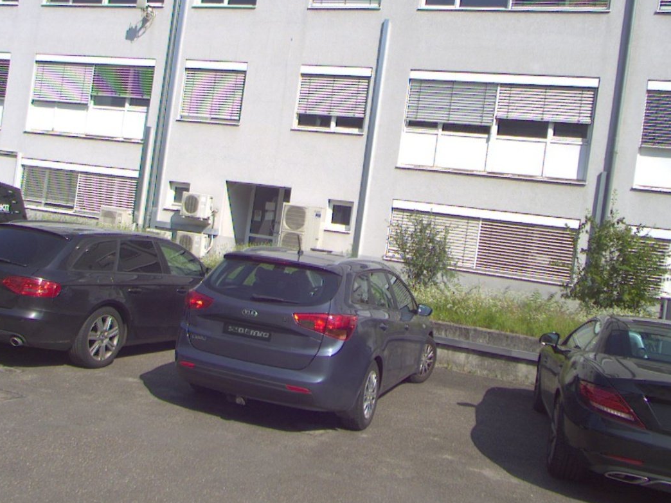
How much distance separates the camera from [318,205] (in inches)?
634

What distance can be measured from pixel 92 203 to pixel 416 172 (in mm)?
9431

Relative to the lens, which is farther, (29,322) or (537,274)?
(537,274)

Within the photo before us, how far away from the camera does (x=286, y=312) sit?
16.8 ft

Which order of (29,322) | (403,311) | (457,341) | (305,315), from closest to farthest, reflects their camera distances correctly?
1. (305,315)
2. (29,322)
3. (403,311)
4. (457,341)

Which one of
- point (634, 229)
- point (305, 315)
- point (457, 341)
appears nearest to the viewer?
point (305, 315)

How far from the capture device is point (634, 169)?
1400 cm

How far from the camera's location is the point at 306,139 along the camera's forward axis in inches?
639

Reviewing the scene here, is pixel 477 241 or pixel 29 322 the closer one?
pixel 29 322

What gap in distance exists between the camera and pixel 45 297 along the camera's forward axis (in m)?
5.88

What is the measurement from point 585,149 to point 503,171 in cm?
181

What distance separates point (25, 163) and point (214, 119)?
6415 mm

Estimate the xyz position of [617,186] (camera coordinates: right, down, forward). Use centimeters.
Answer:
(616, -137, 1408)

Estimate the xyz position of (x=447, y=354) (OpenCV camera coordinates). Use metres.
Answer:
(1.67, 1.49, 9.60)

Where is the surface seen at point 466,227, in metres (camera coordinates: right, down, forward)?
(3.09, -0.54, 15.05)

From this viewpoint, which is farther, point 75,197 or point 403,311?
point 75,197

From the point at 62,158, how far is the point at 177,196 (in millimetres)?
3943

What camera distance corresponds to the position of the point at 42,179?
61.5 feet

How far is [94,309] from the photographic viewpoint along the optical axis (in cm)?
629

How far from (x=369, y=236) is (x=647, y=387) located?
37.2 feet

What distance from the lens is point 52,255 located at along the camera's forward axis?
6.08m

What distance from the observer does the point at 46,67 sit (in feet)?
62.1

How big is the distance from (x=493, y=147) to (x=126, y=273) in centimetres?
1041
